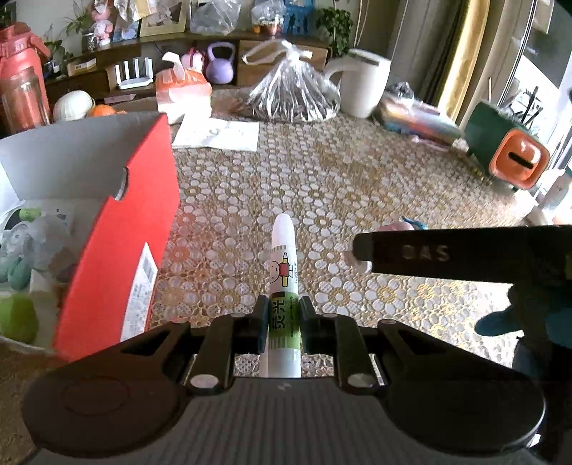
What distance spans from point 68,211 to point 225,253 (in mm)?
207

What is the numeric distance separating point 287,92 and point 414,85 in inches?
51.47

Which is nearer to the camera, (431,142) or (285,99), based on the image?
(285,99)

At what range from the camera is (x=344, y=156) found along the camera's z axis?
1.270 feet

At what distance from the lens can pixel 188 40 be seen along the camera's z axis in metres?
1.138

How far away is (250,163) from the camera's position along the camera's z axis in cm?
34.3

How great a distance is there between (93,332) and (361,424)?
0.129m

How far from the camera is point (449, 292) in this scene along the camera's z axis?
24.8 cm

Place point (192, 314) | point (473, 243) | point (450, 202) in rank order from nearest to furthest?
point (473, 243) < point (192, 314) < point (450, 202)

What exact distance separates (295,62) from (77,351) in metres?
0.487

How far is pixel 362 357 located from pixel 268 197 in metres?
0.251

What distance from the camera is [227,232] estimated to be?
0.264 metres

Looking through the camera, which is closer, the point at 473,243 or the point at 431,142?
the point at 473,243

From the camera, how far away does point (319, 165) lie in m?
0.360

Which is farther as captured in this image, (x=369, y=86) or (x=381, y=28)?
(x=381, y=28)

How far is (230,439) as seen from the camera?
0.135 ft

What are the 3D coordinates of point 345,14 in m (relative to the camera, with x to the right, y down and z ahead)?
(0.370, -1.330, 1.148)

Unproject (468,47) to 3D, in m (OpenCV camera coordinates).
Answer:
(0.979, -1.010, 0.878)

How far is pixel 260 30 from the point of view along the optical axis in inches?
48.08

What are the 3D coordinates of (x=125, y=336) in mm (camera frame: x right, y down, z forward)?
(-102, 64, 144)

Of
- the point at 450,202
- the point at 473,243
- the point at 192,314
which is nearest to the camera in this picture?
the point at 473,243

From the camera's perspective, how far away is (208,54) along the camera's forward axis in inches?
48.90

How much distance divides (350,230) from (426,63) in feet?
4.872
